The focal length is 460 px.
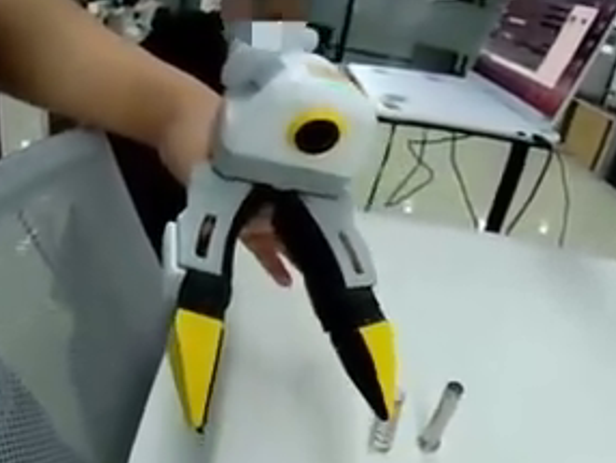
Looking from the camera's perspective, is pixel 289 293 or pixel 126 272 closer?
pixel 126 272

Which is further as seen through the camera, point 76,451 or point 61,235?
point 61,235

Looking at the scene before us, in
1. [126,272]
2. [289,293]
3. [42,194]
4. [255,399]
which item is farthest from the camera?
[289,293]

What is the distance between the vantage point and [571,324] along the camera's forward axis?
1.415 ft

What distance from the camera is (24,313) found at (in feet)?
0.763

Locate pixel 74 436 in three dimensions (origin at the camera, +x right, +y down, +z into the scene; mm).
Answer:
(-148, 116, 235)

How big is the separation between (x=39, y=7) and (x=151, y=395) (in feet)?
0.930

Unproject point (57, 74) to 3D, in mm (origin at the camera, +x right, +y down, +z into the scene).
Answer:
(-166, -113, 261)

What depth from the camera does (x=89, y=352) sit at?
27.4cm

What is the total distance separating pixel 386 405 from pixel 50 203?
0.243m

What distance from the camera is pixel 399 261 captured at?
49.6 cm

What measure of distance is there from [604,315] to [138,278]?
0.505m

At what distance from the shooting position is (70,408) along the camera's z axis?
242 mm

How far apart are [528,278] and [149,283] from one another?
1.386 feet

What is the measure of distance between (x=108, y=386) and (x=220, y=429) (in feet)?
0.277

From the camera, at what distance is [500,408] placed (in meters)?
0.313

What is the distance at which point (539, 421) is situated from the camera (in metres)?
0.303

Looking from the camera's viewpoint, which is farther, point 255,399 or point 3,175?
point 255,399

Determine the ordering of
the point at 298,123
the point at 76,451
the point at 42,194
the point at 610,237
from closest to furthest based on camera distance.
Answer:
1. the point at 298,123
2. the point at 76,451
3. the point at 42,194
4. the point at 610,237

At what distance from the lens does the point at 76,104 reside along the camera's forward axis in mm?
274

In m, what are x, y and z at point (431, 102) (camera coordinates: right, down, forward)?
(0.167, -0.187, 0.611)

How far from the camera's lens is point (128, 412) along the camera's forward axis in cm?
28.7
